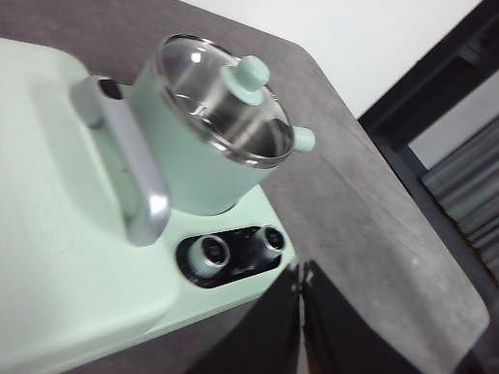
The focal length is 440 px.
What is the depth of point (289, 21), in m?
1.026
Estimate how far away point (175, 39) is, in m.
0.418
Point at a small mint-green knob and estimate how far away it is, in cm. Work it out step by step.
Location: (246, 78)
Edge pixels: (239, 62), (259, 104)
Size in the image = √((259 − 239)² + (104 − 62)²) = 47 px
True size ≈ 4.2 cm
Depth = focal length × true size ÷ size in the image = 440 × 4.2 ÷ 47 = 39.3 cm
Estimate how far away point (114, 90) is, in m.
0.344
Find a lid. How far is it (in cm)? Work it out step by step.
Location: (217, 91)
Edge pixels: (162, 45), (292, 146)
Size in the image = √((292 − 162)² + (146 − 45)²) = 165 px
True size ≈ 15.3 cm
Depth = focal length × true size ÷ size in the image = 440 × 15.3 ÷ 165 = 40.8 cm
